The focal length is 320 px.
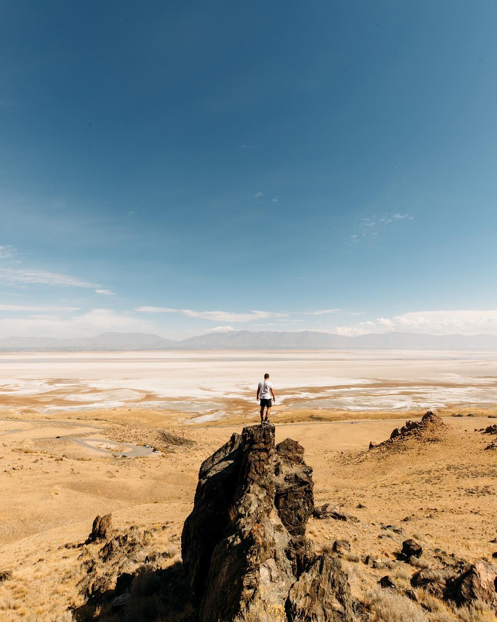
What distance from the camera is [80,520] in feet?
62.8

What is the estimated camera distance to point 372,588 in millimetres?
8117

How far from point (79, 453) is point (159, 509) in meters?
18.0

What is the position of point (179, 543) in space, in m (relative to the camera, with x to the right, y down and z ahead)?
(-2.81, 9.44, 12.85)

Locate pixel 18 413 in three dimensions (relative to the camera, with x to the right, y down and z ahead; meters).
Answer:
(-37.25, 16.52, 51.31)

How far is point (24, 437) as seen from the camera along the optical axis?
36.4 metres

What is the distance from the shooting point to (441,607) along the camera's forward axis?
23.8 feet

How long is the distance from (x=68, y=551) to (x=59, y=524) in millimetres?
6129

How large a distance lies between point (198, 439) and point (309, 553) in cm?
3228

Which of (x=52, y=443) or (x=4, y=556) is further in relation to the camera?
(x=52, y=443)

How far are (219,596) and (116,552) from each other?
883 centimetres

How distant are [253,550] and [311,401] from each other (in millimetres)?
61847

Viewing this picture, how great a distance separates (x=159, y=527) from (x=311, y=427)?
101ft

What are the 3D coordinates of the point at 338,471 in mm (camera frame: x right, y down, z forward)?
(7542, 13376, 26406)

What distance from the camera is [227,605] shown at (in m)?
5.89

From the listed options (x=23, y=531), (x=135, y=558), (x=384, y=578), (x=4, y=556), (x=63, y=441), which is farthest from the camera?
(x=63, y=441)

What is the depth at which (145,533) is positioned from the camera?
46.5 ft

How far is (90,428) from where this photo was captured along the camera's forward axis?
42500 mm

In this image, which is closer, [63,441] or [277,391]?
[63,441]

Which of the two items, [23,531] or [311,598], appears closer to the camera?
[311,598]

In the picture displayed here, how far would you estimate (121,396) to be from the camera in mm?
70375

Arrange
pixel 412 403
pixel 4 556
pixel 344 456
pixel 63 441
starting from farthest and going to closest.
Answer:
pixel 412 403
pixel 63 441
pixel 344 456
pixel 4 556

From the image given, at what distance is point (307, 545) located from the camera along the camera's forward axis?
8492 millimetres
